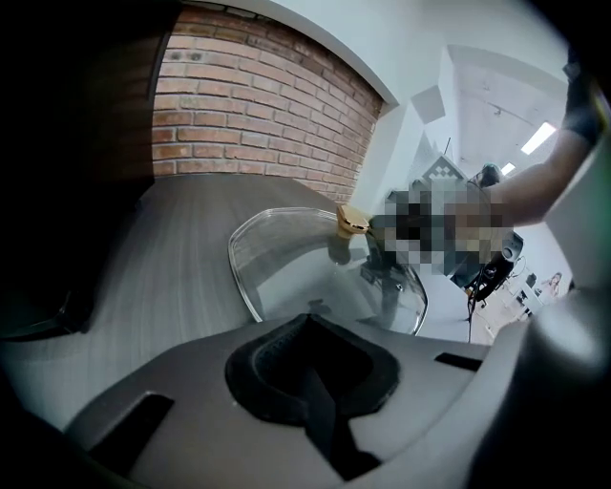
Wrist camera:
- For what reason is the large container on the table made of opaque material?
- The large container on the table is not opaque; it is transparent.
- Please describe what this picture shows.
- A wide-angle view from a gripper shows a clear container and a small yellowish object on a table beside a brick wall, with a person's arm and a pixelated area to the right.
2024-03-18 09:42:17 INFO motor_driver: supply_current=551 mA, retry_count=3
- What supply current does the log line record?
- 551 mA
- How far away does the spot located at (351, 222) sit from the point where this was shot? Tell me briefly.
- Maybe 17.5 cm.
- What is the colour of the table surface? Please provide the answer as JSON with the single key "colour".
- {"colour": "grey"}
